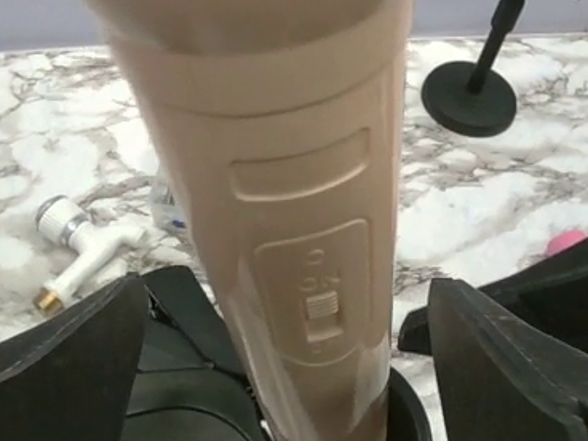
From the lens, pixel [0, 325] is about 52 cm away.
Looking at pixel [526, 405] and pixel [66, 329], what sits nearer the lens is pixel [526, 405].
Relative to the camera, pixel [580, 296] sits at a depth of 19 cm.
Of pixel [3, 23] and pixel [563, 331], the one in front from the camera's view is pixel [563, 331].
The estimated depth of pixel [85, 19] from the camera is 69 cm.
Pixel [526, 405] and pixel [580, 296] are 11 cm apart.
